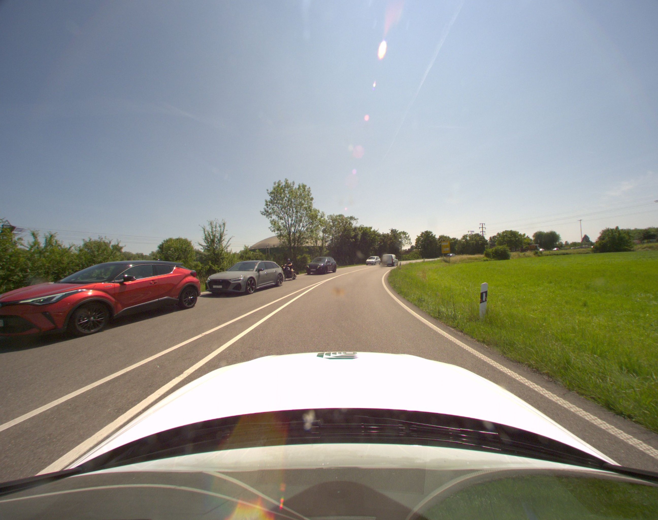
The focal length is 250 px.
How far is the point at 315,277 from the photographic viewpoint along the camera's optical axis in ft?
61.0

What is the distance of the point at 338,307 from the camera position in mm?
7622

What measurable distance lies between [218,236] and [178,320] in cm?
1278

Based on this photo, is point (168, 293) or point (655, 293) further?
point (655, 293)

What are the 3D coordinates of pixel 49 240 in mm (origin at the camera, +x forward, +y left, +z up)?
(13230, 15254, 949)

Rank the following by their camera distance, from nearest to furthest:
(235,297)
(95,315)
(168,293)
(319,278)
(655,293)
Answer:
(95,315)
(168,293)
(235,297)
(655,293)
(319,278)

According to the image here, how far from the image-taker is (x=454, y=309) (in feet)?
19.5

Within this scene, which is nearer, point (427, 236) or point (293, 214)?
point (293, 214)

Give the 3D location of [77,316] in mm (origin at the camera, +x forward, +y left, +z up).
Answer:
(4962, 5167, -1153)

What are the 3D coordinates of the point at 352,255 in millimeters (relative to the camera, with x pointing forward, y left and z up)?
(44249, -3333, 499)

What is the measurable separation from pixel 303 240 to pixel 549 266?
31.0 metres

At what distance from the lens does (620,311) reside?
769cm

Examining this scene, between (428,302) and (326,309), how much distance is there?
124 inches

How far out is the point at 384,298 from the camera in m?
8.92

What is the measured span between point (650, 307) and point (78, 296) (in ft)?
51.6

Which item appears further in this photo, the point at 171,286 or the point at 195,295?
the point at 195,295

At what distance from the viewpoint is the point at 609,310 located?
7.85 meters

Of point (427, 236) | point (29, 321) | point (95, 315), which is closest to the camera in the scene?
point (29, 321)

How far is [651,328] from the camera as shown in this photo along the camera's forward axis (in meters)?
5.93

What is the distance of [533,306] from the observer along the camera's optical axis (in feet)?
29.2

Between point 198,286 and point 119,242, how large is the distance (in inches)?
508

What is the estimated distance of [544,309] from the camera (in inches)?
324

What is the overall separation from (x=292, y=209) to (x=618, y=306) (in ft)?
82.2
